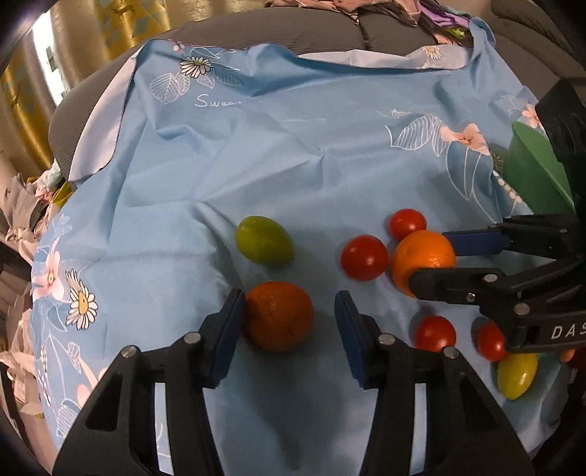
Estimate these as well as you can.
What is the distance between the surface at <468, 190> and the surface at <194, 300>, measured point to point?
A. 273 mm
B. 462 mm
A.
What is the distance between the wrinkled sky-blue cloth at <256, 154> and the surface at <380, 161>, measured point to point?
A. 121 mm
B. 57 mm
A.
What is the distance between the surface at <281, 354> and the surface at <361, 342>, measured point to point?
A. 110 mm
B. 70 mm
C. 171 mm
B.
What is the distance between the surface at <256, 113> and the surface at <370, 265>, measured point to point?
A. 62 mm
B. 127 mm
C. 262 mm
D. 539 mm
C.
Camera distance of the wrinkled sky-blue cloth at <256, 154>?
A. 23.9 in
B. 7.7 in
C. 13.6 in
B.
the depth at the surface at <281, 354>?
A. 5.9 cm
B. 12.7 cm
B.
